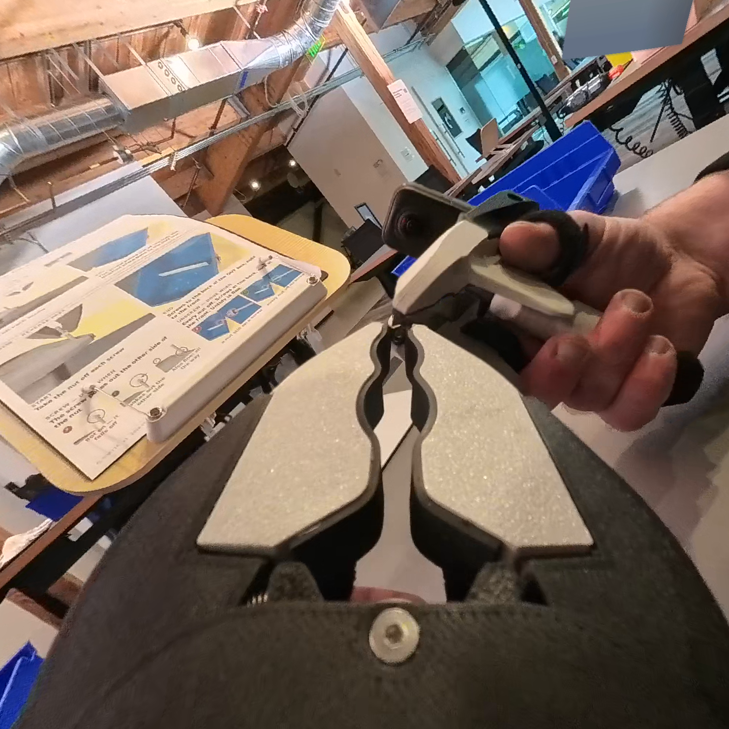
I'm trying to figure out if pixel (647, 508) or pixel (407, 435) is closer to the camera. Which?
Pixel (647, 508)
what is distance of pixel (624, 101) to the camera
4.6 feet
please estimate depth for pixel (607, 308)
0.6 feet
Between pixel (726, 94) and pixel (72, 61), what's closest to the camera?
Pixel (726, 94)
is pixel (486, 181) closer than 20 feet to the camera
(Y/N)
Y
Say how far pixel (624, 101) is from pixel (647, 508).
6.3 feet
